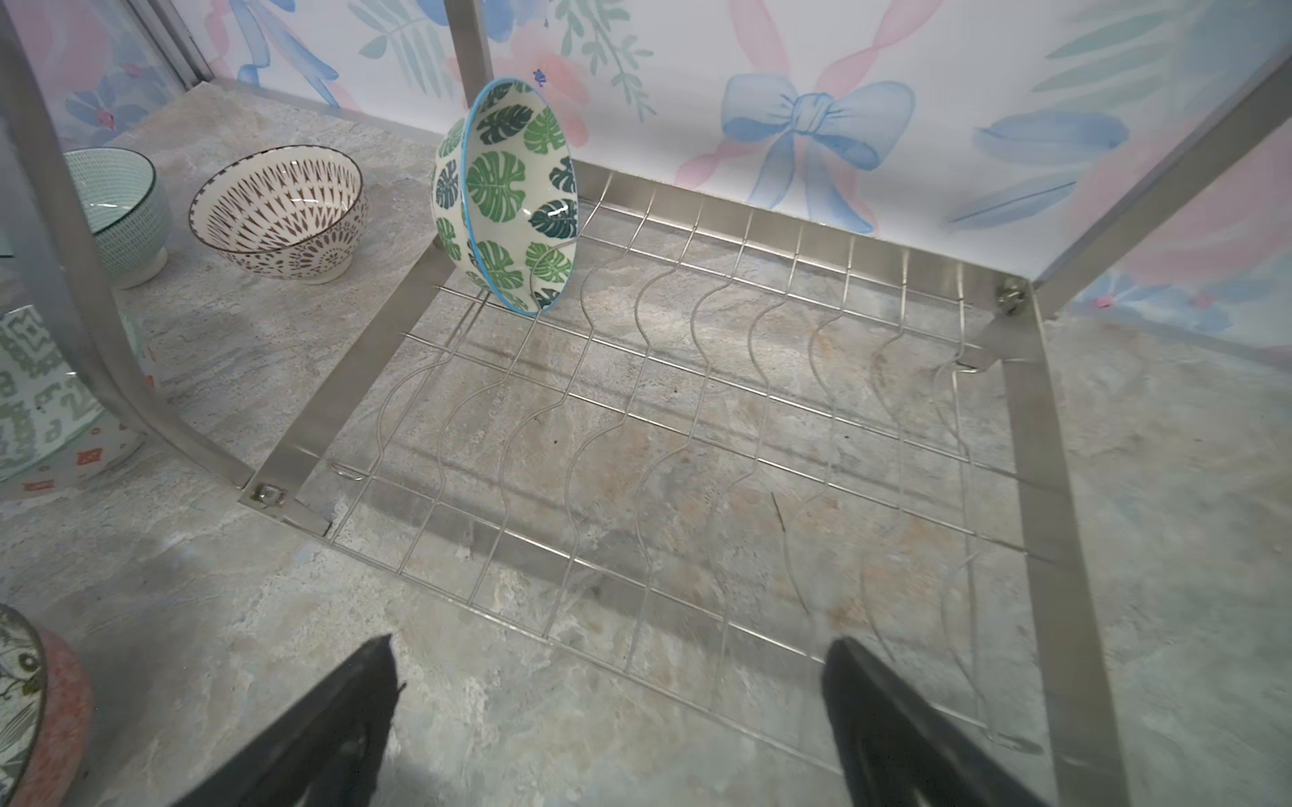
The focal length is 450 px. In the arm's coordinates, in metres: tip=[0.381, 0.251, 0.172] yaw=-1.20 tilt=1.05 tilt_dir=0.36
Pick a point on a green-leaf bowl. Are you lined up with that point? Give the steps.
Green-leaf bowl: pixel (507, 196)
Where the gripper would land if lowered vertically: (598, 697)
Error right in the picture ≈ -0.066 m
Error up in the picture ≈ 0.277 m
Picture right, in the arm's axes = (cos(yaw), sin(yaw)) = (cos(-1.20), sin(-1.20)) = (0.362, -0.932)
Picture up, in the arm's axes = (-sin(yaw), cos(yaw)) = (0.932, 0.362)
Move = error right × picture right + error up × picture up = -0.066 × (0.362, -0.932) + 0.277 × (0.932, 0.362) = (0.234, 0.162) m
New position = tip + move = (0.381, 0.251) + (0.234, 0.162) = (0.615, 0.413) m
Distance to move = √(0.234² + 0.162²) = 0.285 m
Lined up (within 0.02 m)? 0.285 ≥ 0.02, so no
